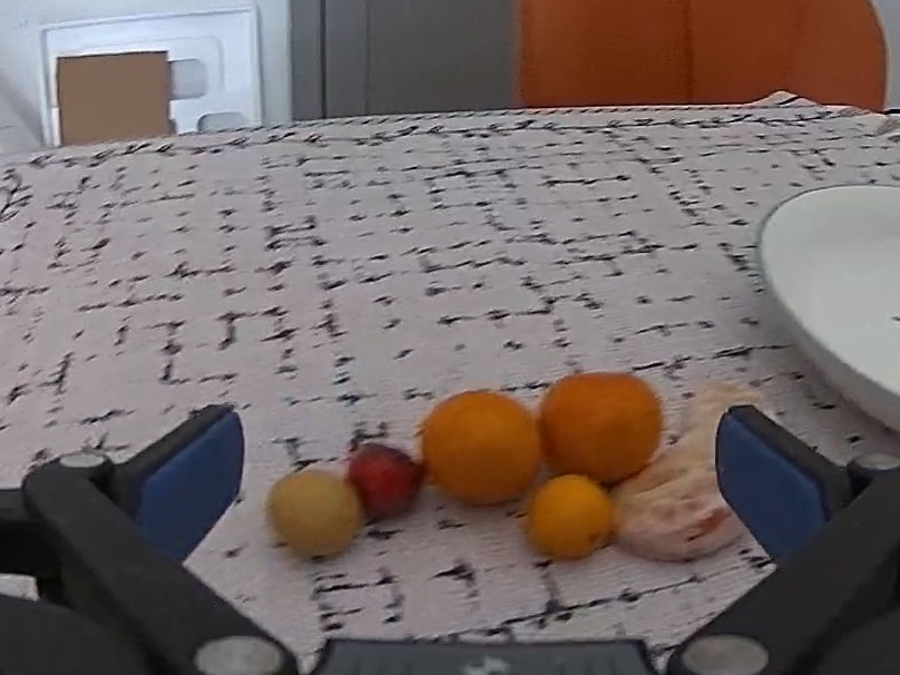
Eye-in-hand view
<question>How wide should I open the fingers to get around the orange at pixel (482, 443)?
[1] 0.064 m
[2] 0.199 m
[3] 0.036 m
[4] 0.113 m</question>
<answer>3</answer>
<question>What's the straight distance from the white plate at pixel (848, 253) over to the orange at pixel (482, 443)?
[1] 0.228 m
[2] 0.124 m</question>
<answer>1</answer>
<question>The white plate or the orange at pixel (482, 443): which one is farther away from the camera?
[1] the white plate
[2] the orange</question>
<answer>1</answer>
